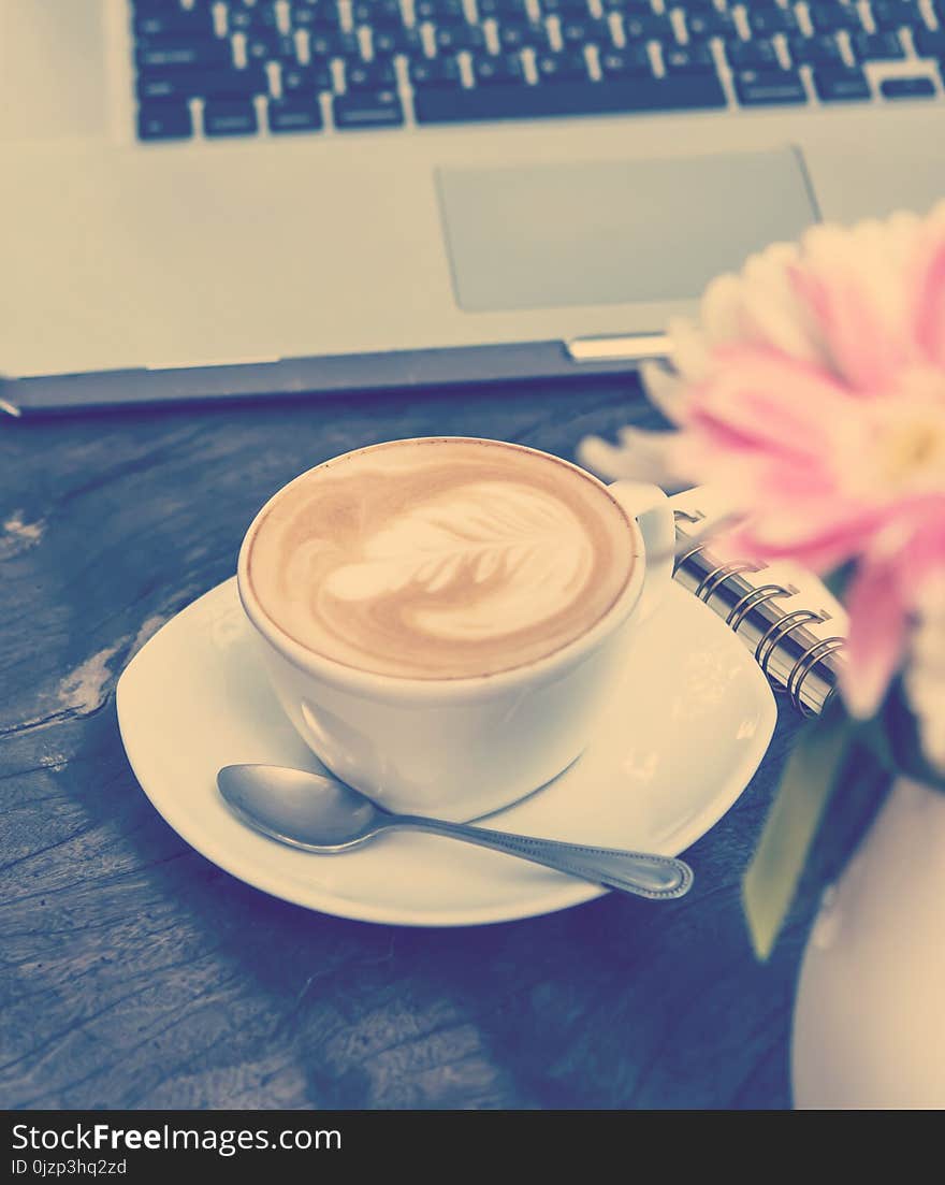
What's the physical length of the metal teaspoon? It's 101 millimetres long.
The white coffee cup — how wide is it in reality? Around 80 millimetres, I'd say.
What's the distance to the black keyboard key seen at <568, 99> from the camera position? Approximately 595 millimetres.
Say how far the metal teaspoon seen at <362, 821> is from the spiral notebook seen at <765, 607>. I get 111 millimetres.
